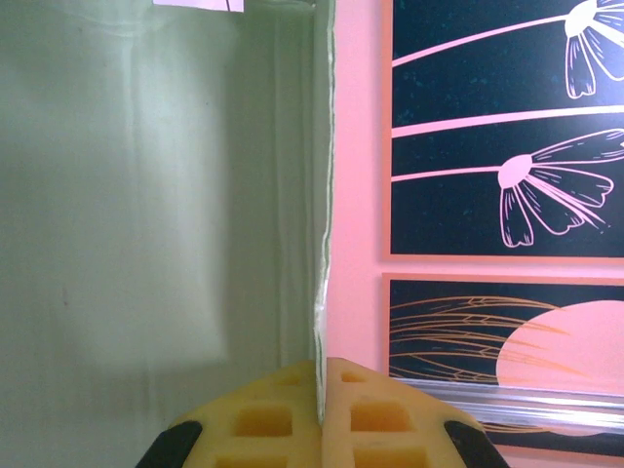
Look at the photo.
In this picture, how far from the camera is the spot at column 277, row 379? Tell me briefly.
Answer: Somewhere near 79 mm.
Can you tell if the upright card panel located at column 145, row 195 is closer to the camera than the spot at column 384, row 258?
Answer: yes
the camera and the spot at column 621, row 170 less than 200 mm apart?
Answer: no
Guess how far the spot at column 476, row 114 is from the lens. Tell me briefly.
Answer: Around 400 mm.
Checking: how far is the spot at column 343, row 138 from my camera right now? Tell me briefly.
Answer: Approximately 434 mm.
Please report the distance between the lens and the spot at column 286, row 408. Tell me briefly.
Answer: It's about 71 mm away.
